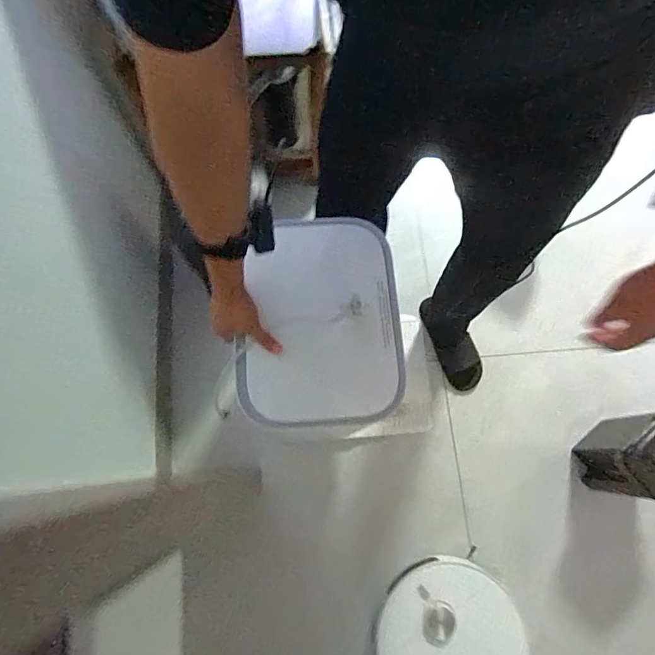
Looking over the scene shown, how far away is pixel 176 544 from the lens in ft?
3.564

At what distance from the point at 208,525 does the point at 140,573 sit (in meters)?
0.180

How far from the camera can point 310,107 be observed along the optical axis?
3.373ft

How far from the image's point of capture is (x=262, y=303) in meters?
0.655

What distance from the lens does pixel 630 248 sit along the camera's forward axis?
4.053 feet

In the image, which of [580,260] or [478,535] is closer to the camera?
[478,535]

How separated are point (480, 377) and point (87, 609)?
108.9cm

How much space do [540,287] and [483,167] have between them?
736mm

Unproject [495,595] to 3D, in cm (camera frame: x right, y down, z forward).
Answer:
(39.5, 62.8, 101.9)

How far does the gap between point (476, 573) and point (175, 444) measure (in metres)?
0.816

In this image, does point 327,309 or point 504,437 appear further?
point 504,437

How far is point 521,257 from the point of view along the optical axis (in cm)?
73.8

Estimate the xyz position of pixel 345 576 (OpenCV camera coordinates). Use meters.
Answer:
(0.046, 0.641, 1.118)

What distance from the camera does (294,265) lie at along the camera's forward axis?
26.46 inches

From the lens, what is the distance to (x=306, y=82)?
982 millimetres

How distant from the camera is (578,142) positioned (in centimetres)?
58.6

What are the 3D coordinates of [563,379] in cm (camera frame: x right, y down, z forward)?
(67.9, 14.8, 125.4)

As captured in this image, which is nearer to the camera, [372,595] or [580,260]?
[372,595]

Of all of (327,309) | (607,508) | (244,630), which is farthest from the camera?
(607,508)

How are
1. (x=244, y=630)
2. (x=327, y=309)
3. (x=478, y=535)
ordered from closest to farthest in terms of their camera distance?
(x=327, y=309) → (x=244, y=630) → (x=478, y=535)

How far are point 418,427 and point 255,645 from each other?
0.658 meters

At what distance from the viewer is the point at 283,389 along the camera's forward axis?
64.1cm

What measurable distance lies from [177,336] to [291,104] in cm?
68.4
